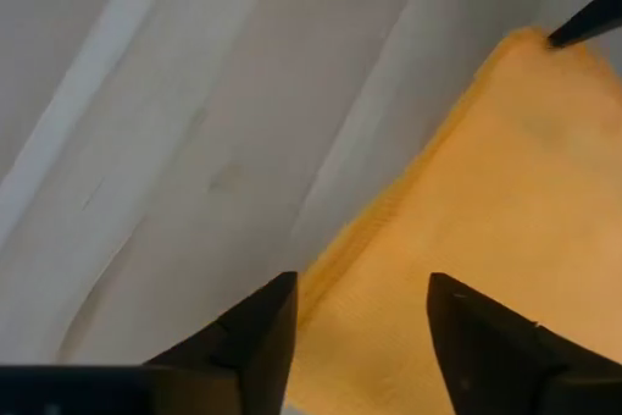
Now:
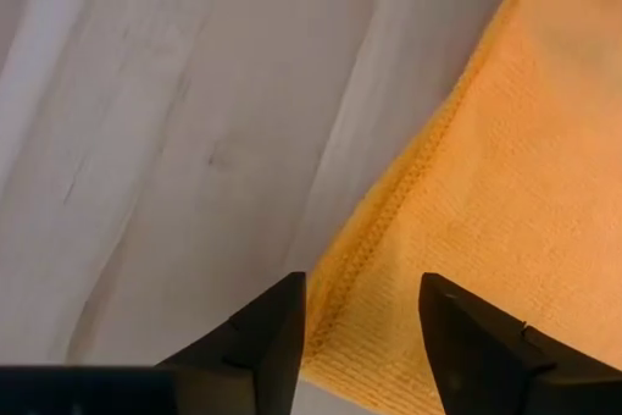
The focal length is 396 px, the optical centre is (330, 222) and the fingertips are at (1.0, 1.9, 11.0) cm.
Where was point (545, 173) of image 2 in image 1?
[510, 222]
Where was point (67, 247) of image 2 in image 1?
[77, 250]
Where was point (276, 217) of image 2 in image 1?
[263, 240]
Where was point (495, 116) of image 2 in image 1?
[466, 172]
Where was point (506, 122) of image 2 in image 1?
[475, 178]
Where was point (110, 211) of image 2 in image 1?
[118, 221]
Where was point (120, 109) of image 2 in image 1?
[140, 136]
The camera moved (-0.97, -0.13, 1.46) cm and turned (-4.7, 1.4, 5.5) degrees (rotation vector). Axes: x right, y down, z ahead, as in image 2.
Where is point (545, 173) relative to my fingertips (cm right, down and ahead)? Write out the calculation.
Match in image 1: (510, 222)
Lens distortion: small
Without the rotation = (510, 222) rotated by (4.7, -1.4, -5.5) degrees = (497, 173)
Parallax in x = 497 − 545 = -48 px
Pixels from centre = 497 − 330 = 167 px
Depth = (focal length × move right − pixels from centre × move ahead) ÷ parallax = (396 × (-0.97) − 167 × 1.46) ÷ (-48) = (-384.12 − 243.82) ÷ (-48) = -627.94 ÷ (-48) = 13.1 cm
Right of the camera = (x − centre x) × depth ÷ focal length = (545 − 330) × 13.1 ÷ 396 = 7.1 cm
Down from the camera = (y − centre y) × depth ÷ focal length = (173 − 222) × 13.1 ÷ 396 = -1.6 cm
Offset = (right, down, depth) − fingertips = (7.1, -1.6, 13.1) − (1.0, 1.9, 11.0) = (6.1, -3.5, 2.1) cm
Would the fingertips close on that exact spot? no
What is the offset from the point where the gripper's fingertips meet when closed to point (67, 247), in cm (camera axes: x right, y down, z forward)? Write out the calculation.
Match in image 1: (77, 250)
Lens distortion: small
Without the rotation = (77, 250) rotated by (4.7, -1.4, -5.5) degrees = (67, 243)
Parallax in y = 243 − 247 = -4 px, too small to triangulate
Depth by eye ≈ 11.2 cm
Right of the camera = (x − centre x) × depth ÷ focal length = (67 − 330) × 11.2 ÷ 396 = -7.4 cm
Down from the camera = (y − centre y) × depth ÷ focal length = (247 − 222) × 11.2 ÷ 396 = 0.7 cm
Offset = (right, down, depth) − fingertips = (-7.4, 0.7, 11.2) − (1.0, 1.9, 11.0) = (-8.4, -1.2, 0.2) cm
Would the fingertips close on that exact spot? no
